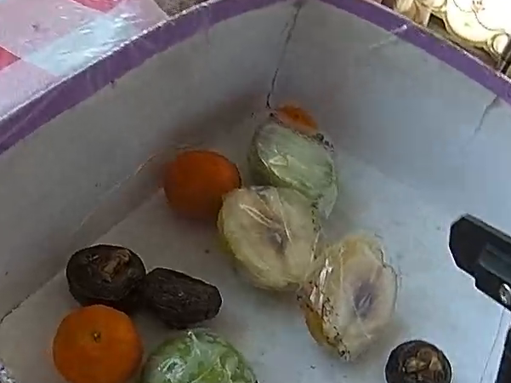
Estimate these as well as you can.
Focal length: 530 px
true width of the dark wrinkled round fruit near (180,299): 2.7 cm
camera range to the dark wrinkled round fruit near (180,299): 25.0 cm
